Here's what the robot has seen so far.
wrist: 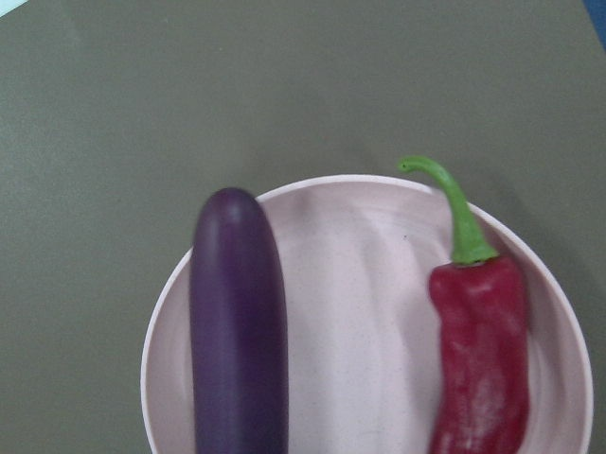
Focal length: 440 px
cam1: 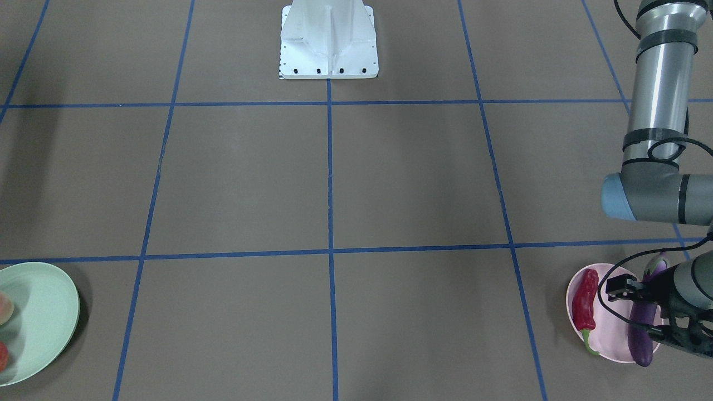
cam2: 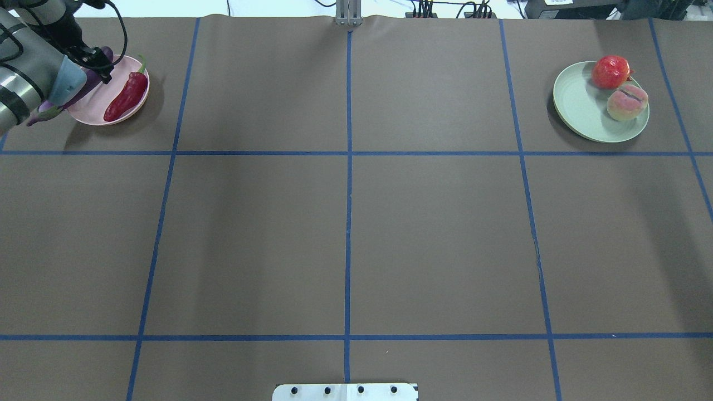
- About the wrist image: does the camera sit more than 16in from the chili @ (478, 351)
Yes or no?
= no
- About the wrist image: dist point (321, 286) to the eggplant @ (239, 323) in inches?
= 2.2
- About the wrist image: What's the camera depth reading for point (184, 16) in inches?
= 8.9
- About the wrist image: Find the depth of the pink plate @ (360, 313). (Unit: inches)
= 8.5
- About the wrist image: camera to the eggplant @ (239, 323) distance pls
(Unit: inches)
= 7.0
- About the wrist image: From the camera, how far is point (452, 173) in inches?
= 8.3
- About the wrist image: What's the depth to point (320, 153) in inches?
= 8.6
